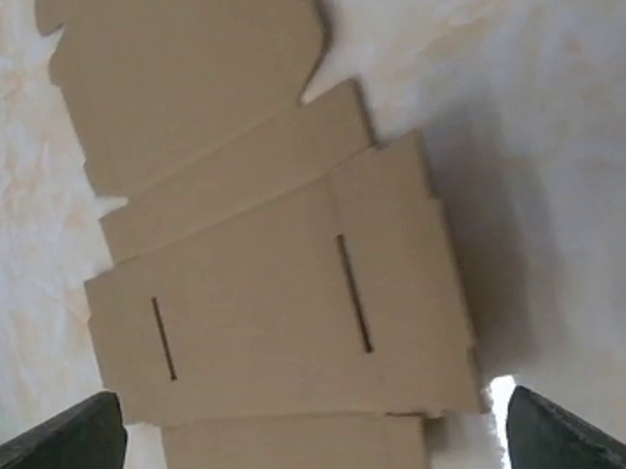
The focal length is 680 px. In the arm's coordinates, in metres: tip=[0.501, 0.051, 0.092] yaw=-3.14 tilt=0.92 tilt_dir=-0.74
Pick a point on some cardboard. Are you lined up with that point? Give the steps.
Cardboard: pixel (282, 323)
Spot straight below the gripper: (454, 346)
Offset right in the picture ≈ -0.085 m
Offset up in the picture ≈ -0.017 m, after correcting for the viewing angle (in raw pixels, the point is above the landing spot)
Picture right, in the arm's axes = (cos(yaw), sin(yaw)) = (cos(-3.14), sin(-3.14)) = (-1.000, -0.002)
Picture up, in the arm's axes = (-sin(yaw), cos(yaw)) = (0.002, -1.000)
Move = offset right × picture right + offset up × picture up = -0.085 × (-1.000, -0.002) + (-0.017) × (0.002, -1.000) = (0.085, 0.017) m
New position = tip + move = (0.501, 0.051) + (0.085, 0.017) = (0.586, 0.068) m
Length of the move = √(0.085² + 0.017²) = 0.087 m
Lined up (within 0.02 m)? 0.087 ≥ 0.02, so no
